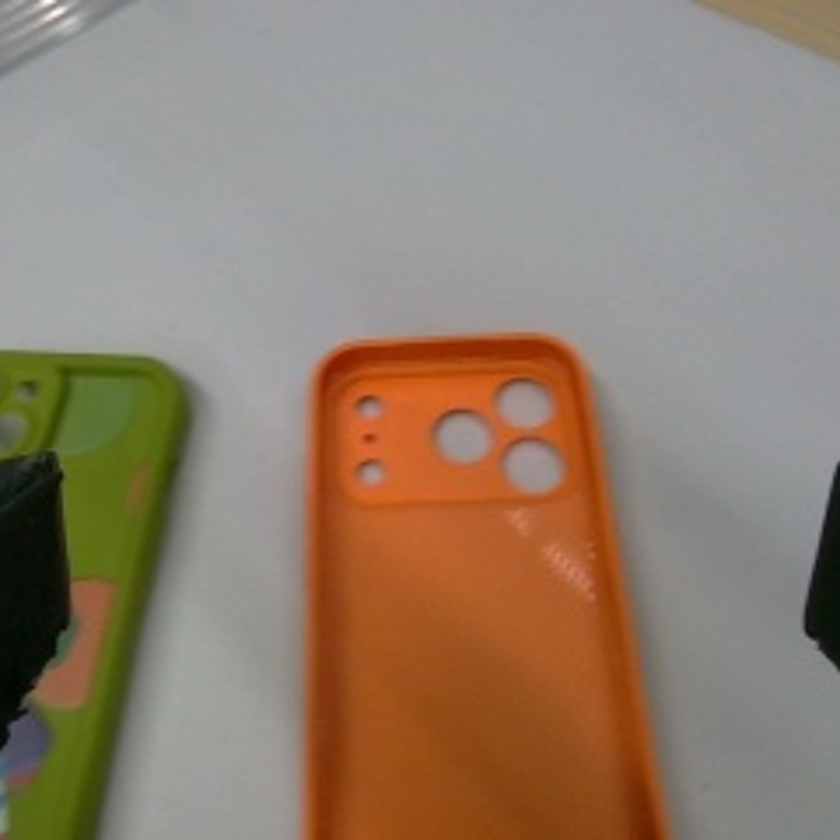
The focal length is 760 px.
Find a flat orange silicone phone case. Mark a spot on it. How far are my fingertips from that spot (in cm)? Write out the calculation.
Where the fingertips would meet: pixel (421, 464), depth ≈ 11.2 cm
Flat orange silicone phone case: pixel (477, 579), depth ≈ 18.9 cm
Forward = object depth - fingertip depth = 18.9 - 11.2 = 7.7 cm
Right of the fingertips ≈ 2.0 cm
Down from the fingertips ≈ 3.3 cm
Distance = √(forward² + right² + down²) = √(7.7² + 2.0² + 3.3²) = 8.6 cm
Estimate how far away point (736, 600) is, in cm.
18.2
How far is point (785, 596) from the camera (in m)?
0.182
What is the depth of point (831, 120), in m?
0.258
